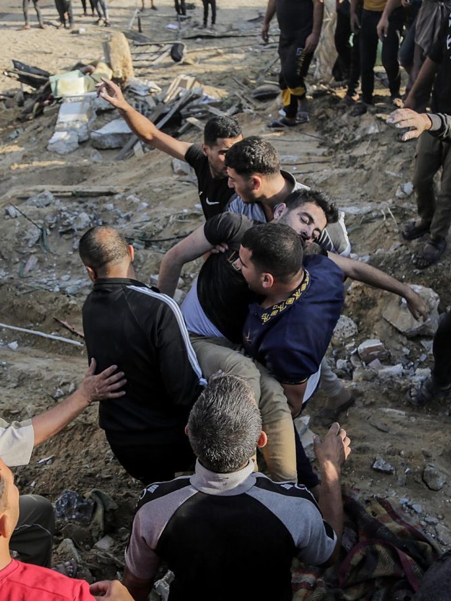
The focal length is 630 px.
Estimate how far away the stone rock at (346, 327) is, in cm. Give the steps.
Edge pixels: (344, 314), (344, 341)
Real span ≈ 23.2 cm
Apparent span = 341 - 314 = 27 px
Depth = focal length · real span / apparent span = 630 · 23.2 / 27 = 541.3 cm
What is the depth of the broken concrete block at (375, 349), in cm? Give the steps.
Edge pixels: (357, 353), (389, 353)
Real span ≈ 26.7 cm
Apparent span = 389 - 357 = 32 px
Depth = focal length · real span / apparent span = 630 · 26.7 / 32 = 525.7 cm
